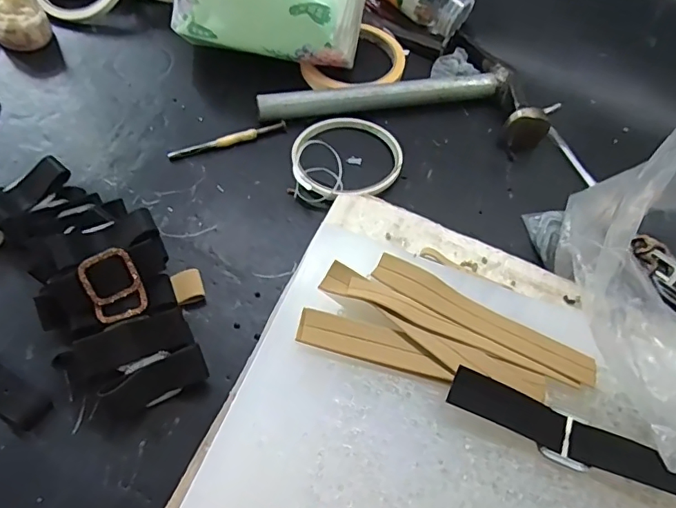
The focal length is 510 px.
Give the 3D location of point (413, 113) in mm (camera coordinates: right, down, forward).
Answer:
(65, -121, 445)

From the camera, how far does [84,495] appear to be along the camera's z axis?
0.884ft

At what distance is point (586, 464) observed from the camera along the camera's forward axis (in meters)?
0.254

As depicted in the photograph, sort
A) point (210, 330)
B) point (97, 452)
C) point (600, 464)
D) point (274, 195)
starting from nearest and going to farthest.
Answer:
1. point (600, 464)
2. point (97, 452)
3. point (210, 330)
4. point (274, 195)

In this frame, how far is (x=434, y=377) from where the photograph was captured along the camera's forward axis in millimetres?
271

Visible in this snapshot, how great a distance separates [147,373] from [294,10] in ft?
0.913

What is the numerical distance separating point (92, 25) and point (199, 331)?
32.2 centimetres

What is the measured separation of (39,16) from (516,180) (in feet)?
1.374

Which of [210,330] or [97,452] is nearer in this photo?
[97,452]

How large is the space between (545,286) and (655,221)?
121 mm

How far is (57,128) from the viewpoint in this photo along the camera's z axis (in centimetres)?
40.6

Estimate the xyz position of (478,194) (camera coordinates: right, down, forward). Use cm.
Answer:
(11.1, -4.6, 40.6)

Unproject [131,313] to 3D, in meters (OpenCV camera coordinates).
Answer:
(-0.119, 0.034, 0.296)

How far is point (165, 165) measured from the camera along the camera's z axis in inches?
15.52

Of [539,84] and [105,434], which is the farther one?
[539,84]

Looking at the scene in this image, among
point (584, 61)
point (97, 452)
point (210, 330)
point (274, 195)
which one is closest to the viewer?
point (97, 452)

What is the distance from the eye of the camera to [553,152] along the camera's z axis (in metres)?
0.430

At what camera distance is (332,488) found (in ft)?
0.793

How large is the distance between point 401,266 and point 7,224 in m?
0.253

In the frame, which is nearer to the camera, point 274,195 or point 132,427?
point 132,427

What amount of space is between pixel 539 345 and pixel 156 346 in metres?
0.217

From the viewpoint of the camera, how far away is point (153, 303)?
299mm

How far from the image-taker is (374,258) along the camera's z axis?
30.6 centimetres
